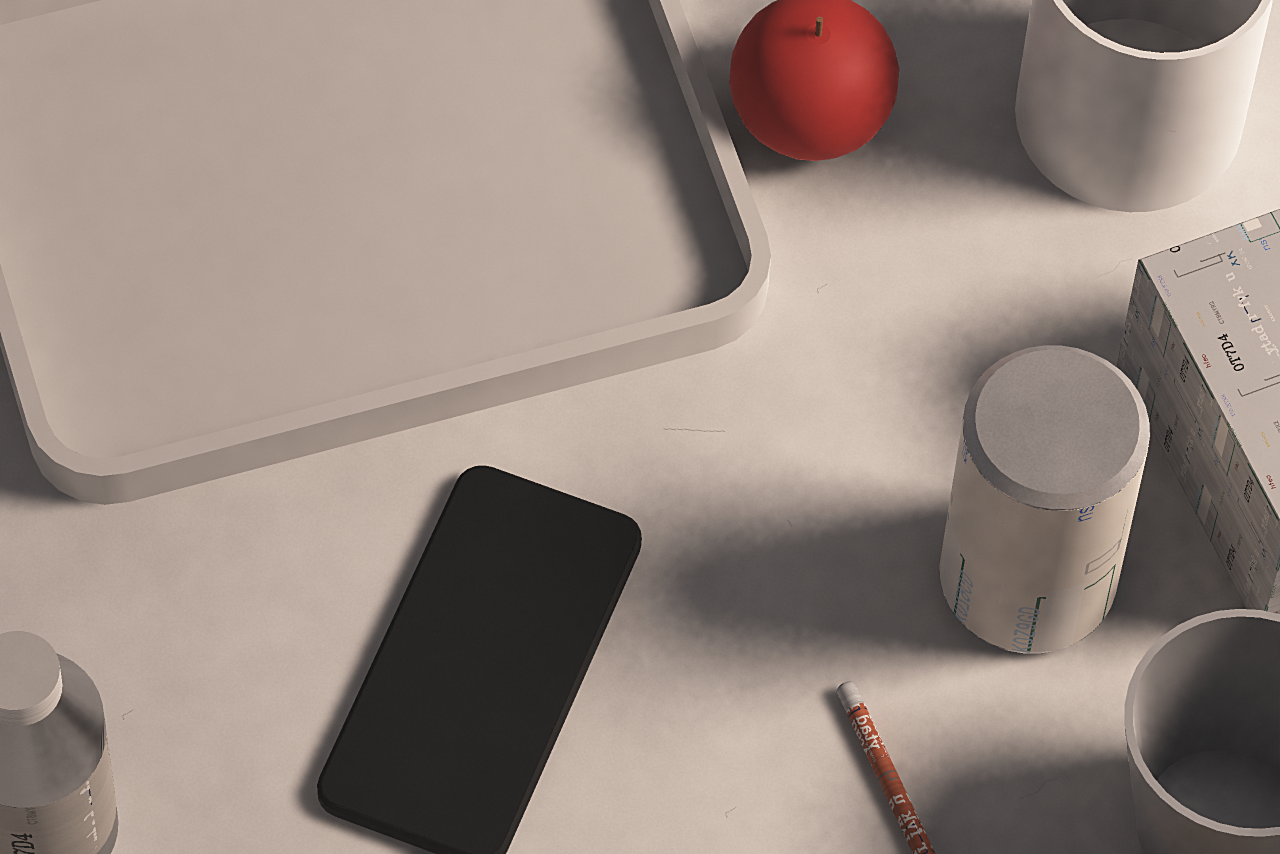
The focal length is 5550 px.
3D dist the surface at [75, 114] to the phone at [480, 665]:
0.29 meters
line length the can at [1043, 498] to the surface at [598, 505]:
0.20 meters
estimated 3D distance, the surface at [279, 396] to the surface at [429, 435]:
0.06 meters
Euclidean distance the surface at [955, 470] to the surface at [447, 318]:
0.23 meters
